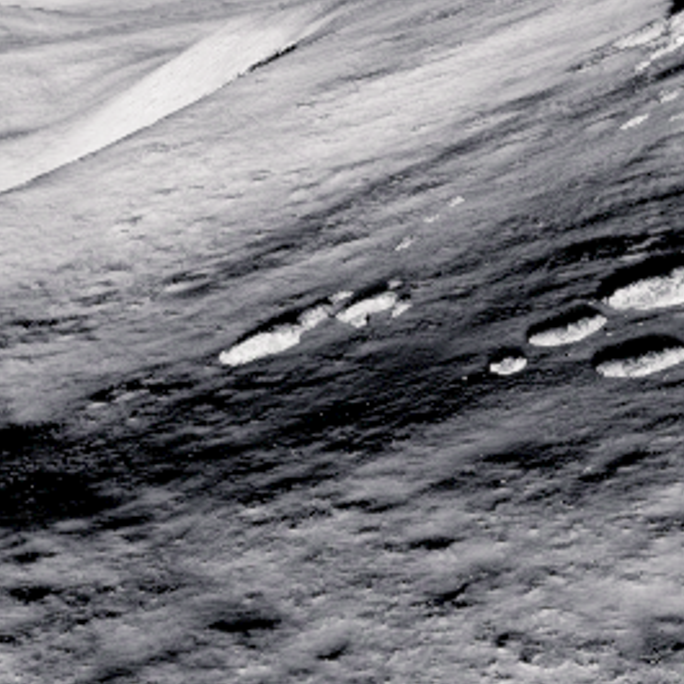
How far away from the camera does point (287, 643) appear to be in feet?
29.1

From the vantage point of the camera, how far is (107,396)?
812 inches

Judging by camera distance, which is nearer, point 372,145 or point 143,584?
point 143,584

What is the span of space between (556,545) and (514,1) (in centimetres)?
4813

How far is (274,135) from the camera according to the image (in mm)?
45394

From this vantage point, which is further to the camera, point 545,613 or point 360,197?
point 360,197

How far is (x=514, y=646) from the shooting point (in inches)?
314

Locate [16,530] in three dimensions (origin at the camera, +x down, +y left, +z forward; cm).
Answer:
(334, 585, 1387)

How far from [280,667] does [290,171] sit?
32959 mm

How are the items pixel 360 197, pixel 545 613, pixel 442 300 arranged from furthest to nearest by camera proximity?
pixel 360 197
pixel 442 300
pixel 545 613

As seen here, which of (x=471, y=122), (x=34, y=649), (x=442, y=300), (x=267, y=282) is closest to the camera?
(x=34, y=649)

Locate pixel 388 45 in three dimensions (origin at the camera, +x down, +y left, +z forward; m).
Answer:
(-16.56, -2.02, 53.54)

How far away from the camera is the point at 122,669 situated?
9127 millimetres

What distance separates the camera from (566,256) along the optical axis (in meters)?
18.8

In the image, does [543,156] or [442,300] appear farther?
[543,156]

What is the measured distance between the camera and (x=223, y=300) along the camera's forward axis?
87.6ft

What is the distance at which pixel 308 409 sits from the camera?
15.3 metres

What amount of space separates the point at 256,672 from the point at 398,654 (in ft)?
5.09

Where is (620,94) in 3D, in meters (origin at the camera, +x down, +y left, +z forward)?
(-7.45, -8.40, 30.74)

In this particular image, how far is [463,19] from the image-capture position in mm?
52887

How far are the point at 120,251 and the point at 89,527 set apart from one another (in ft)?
86.0

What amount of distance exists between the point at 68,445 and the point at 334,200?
18.1 m

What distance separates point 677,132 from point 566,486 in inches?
651
